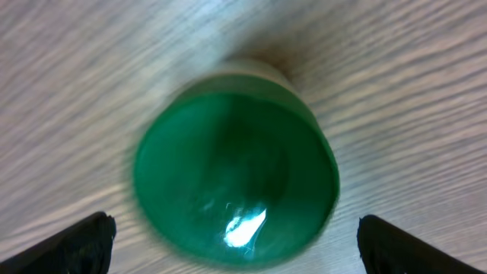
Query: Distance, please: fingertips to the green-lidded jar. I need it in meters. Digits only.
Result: 0.028
